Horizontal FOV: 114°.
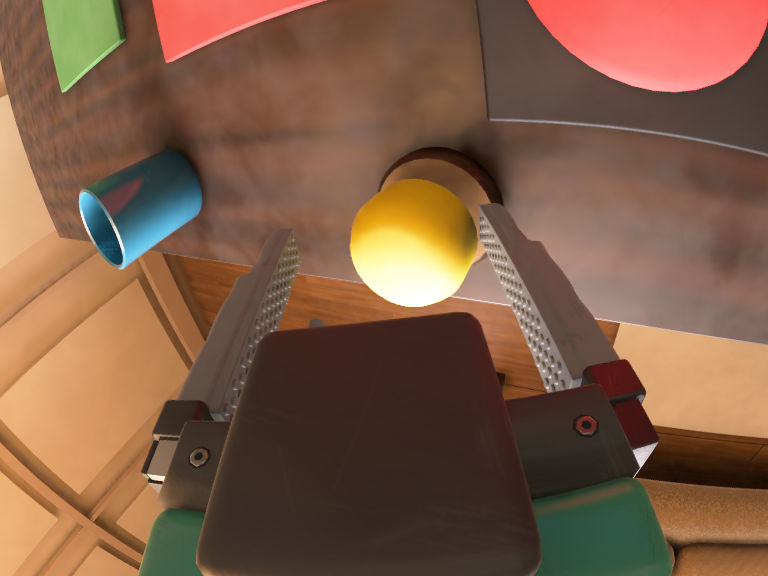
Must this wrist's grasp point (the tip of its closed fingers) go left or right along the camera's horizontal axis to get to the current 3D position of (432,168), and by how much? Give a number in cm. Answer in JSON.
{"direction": "right", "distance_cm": 2.2}

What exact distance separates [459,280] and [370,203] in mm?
50

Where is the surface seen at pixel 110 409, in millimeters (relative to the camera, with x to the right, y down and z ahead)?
(-1432, 636, 1595)

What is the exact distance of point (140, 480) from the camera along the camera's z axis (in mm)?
1813

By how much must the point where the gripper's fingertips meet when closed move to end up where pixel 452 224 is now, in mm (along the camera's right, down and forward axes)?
(26, -1, -16)

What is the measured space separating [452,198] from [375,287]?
0.053m

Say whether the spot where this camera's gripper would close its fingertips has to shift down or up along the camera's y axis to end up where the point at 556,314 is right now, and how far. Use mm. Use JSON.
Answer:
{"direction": "down", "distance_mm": 31}

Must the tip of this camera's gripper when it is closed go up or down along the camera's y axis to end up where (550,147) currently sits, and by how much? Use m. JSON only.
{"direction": "up", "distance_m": 0.040}

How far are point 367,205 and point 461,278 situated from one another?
51 mm

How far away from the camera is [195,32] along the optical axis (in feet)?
0.624

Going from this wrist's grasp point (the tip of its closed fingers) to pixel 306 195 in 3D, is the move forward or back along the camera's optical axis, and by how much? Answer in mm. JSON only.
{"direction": "forward", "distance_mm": 74}

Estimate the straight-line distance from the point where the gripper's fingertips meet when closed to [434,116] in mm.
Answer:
65

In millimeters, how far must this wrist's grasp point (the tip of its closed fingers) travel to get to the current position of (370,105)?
74

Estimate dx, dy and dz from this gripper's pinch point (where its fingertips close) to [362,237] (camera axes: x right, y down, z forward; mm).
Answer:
(-11, 3, -5)

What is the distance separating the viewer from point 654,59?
0.093 meters

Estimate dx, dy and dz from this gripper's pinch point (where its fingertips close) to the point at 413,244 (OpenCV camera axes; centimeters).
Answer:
(1.0, 0.7, -1.6)

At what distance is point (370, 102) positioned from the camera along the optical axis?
0.185 metres

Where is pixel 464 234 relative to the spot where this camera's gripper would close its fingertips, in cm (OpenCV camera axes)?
(3.2, 0.2, -1.1)

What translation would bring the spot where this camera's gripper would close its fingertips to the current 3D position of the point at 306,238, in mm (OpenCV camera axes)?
(-55, -10, 96)

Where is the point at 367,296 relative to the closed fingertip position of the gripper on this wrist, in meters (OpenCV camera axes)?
(-0.062, 0.056, 1.257)
